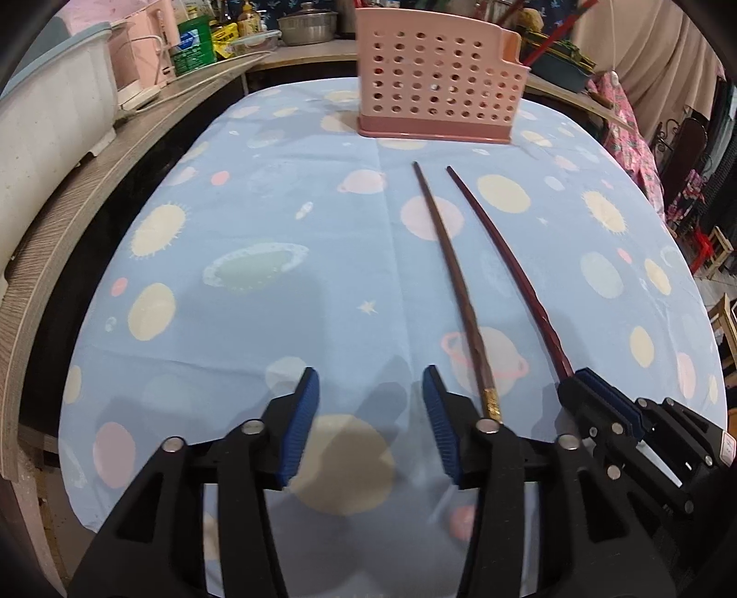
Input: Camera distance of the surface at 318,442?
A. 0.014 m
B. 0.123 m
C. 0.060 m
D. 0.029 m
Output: B
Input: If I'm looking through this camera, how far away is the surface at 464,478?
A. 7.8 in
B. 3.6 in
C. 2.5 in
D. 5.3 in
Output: C
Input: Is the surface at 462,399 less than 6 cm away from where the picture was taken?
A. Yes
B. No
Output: B
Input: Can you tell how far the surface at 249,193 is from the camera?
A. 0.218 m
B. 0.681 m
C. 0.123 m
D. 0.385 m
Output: A
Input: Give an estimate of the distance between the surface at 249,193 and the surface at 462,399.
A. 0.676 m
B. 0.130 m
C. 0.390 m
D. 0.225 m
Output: D
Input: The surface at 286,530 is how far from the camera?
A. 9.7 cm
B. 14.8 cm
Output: A
